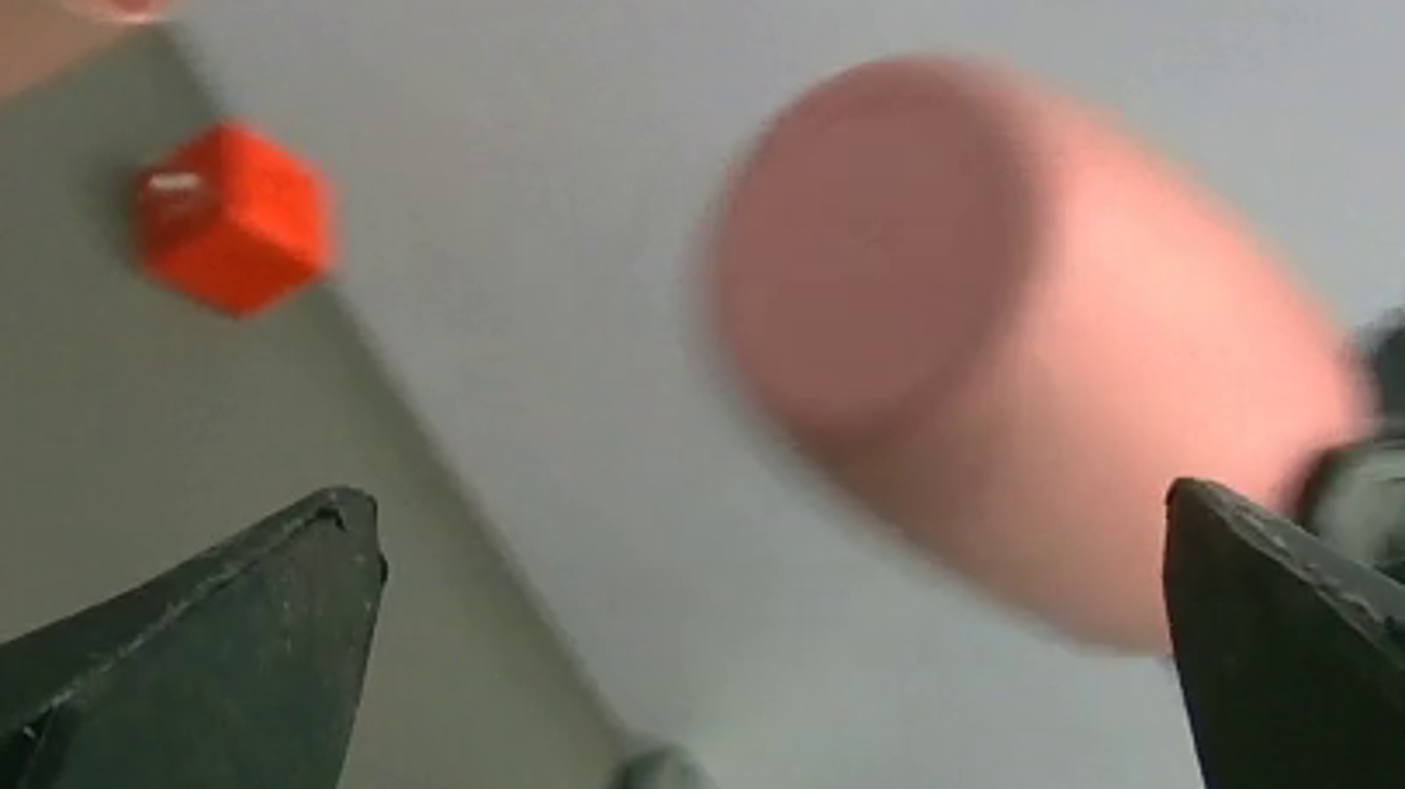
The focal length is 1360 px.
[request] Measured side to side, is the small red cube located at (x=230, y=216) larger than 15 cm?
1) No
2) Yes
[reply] 1
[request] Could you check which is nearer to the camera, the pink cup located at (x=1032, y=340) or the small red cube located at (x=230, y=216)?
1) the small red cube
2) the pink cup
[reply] 2
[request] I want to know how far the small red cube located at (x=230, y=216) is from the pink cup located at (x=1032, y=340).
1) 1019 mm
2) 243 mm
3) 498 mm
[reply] 3
